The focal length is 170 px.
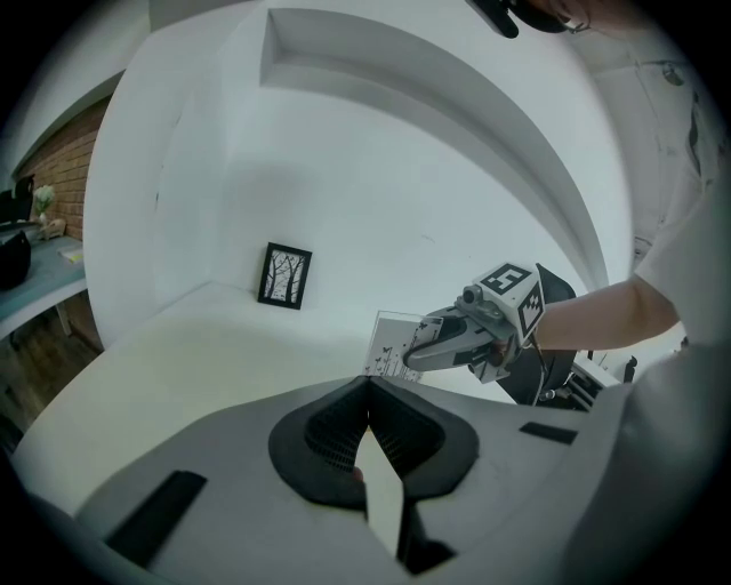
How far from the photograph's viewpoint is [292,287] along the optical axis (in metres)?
0.418

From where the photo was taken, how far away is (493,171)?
424 millimetres

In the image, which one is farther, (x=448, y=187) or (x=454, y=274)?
(x=454, y=274)

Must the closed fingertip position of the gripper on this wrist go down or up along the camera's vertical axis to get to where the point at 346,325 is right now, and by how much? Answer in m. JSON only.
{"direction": "down", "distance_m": 0.036}

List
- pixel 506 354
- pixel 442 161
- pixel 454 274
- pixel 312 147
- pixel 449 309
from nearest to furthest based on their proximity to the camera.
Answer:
1. pixel 506 354
2. pixel 449 309
3. pixel 312 147
4. pixel 442 161
5. pixel 454 274

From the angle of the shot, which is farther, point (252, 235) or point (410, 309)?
point (410, 309)

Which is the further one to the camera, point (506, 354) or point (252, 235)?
point (252, 235)

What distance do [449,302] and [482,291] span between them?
1.240ft

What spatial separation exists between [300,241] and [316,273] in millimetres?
93

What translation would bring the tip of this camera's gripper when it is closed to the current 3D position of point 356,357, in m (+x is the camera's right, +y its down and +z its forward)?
(-0.030, 0.083, 0.236)

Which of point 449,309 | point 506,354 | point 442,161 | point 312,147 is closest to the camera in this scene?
point 506,354

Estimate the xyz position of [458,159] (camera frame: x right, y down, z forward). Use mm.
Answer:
(267, -390, 398)

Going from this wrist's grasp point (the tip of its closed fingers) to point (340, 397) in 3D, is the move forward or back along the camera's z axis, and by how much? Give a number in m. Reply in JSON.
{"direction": "back", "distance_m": 0.029}

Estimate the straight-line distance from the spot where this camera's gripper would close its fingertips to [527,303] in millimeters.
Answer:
180

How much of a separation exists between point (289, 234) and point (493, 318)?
0.446 m

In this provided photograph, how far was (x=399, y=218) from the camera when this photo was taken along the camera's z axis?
0.436 meters

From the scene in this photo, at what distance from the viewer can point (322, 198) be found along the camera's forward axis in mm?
385

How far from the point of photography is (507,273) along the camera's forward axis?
0.621 ft

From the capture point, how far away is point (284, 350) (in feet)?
0.948

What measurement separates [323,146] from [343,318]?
453 millimetres

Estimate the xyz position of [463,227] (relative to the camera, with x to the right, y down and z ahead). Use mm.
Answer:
(294, -197, 474)

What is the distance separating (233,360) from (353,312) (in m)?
0.332

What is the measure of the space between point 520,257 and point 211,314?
989 mm

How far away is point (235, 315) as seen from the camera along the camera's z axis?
0.313 metres

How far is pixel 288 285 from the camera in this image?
41.3cm

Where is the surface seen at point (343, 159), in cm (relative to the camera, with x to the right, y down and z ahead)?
(-6.0, -32.5, 36.0)

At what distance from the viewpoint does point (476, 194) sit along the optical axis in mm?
444
